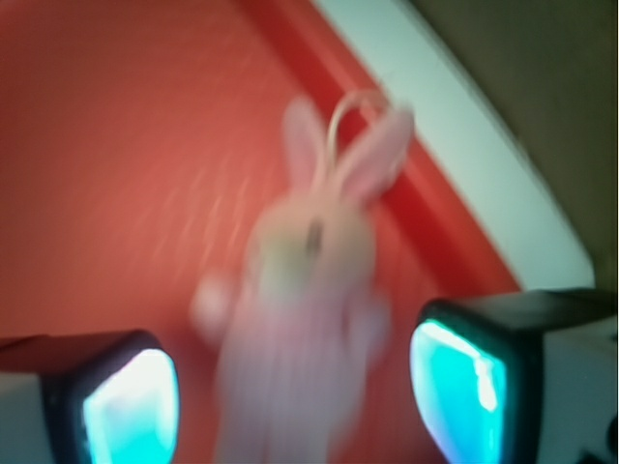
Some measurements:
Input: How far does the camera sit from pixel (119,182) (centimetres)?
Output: The camera is 11.0 centimetres from pixel (119,182).
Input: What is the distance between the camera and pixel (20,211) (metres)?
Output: That's 0.106 metres.
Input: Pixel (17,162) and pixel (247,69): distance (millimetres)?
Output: I'd say 91 millimetres.
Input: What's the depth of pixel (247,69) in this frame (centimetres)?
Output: It's roughly 11.6 centimetres from the lens.
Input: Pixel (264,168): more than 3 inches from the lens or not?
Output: yes
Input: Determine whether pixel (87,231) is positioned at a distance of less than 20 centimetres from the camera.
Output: yes
